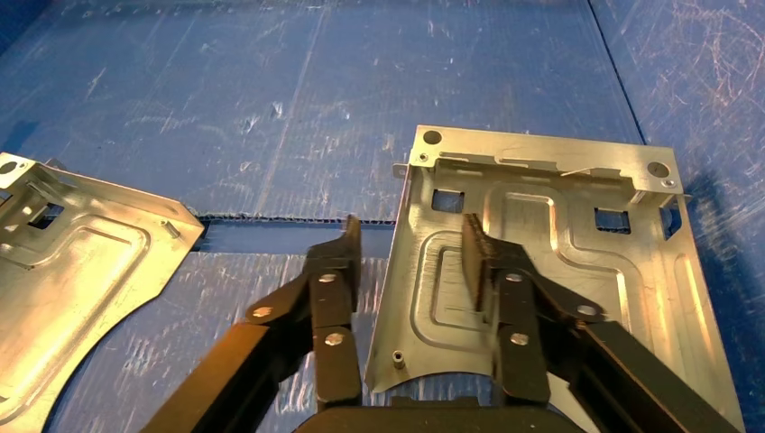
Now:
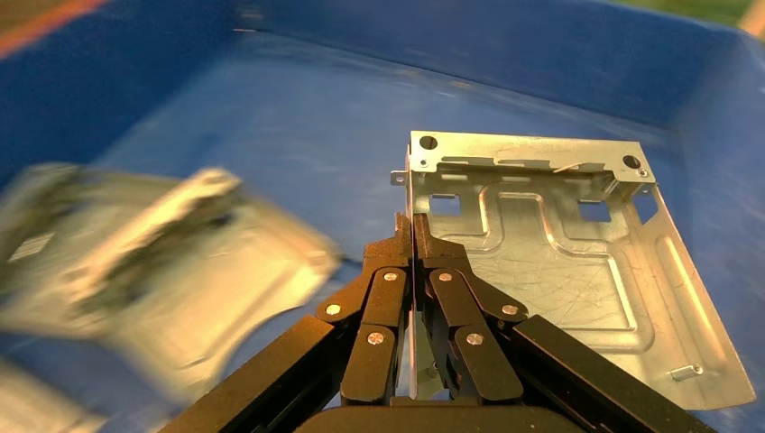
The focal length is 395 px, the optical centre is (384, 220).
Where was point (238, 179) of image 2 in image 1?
[68, 164]
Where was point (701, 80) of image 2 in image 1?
out of view
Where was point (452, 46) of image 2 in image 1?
out of view
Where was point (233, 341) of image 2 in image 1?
[71, 365]
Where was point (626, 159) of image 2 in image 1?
moved
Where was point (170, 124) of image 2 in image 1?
out of view
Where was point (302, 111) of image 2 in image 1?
[145, 69]
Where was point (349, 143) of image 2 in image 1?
[207, 90]
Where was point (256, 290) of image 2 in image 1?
[100, 290]
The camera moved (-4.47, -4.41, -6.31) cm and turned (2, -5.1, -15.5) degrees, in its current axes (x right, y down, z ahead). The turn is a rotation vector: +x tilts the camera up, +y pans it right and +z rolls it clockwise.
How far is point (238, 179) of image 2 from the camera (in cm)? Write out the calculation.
Match in image 1: (68, 164)
Lens distortion: small
Without the rotation = (68, 164) rotated by (-2, 5.1, 15.5) degrees = (146, 109)
Parallax in x = 146 - 238 = -92 px
Pixels from centre = 146 - 384 = -238 px
Depth = (focal length × move right - pixels from centre × move ahead) / parallax = (395 × (-4.47) - (-238) × (-6.31)) / (-92) = (-1765.65 - 1501.78) / (-92) = -3267.43 / (-92) = 35.5 cm
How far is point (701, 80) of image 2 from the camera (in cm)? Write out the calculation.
Match in image 1: out of view, so can't triangulate
Depth ≈ 35.0 cm
